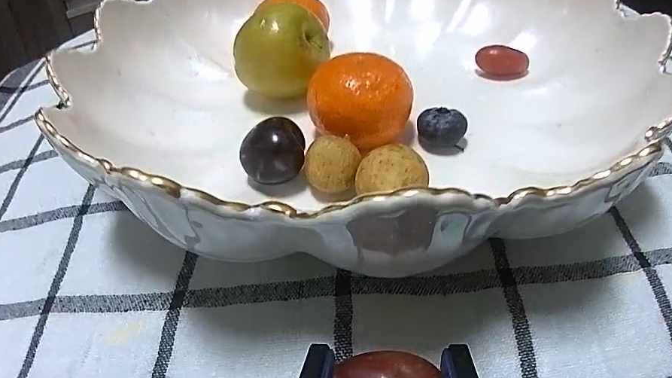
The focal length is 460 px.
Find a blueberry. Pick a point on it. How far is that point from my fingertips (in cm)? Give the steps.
Where the fingertips would meet: pixel (385, 362), depth ≈ 13.1 cm
Blueberry: pixel (440, 127), depth ≈ 18.9 cm
Forward = object depth − fingertip depth = 18.9 − 13.1 = 5.8 cm
Right of the fingertips ≈ 2.3 cm
Down from the fingertips ≈ -8.3 cm
Total distance = √(forward² + right² + down²) = √(5.8² + 2.3² + (-8.3)²) = 10.4 cm
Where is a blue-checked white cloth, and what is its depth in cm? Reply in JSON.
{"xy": [39, 341], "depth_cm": 13.8}
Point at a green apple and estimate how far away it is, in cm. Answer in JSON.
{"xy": [281, 42], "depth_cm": 19.2}
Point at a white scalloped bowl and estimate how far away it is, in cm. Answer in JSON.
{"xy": [152, 117], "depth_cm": 19.8}
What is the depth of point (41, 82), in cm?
26.6
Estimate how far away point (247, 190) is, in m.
0.180
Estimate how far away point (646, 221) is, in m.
0.178
